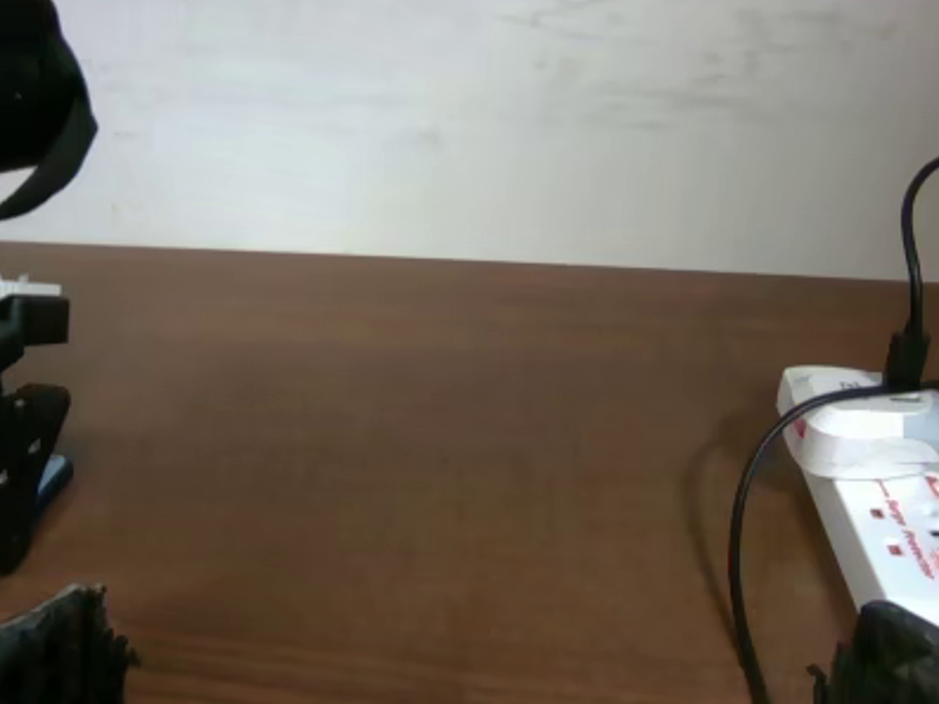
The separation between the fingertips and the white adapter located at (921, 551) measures 28.0 cm.
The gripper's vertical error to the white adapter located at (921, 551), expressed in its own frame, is 13.0 cm down.
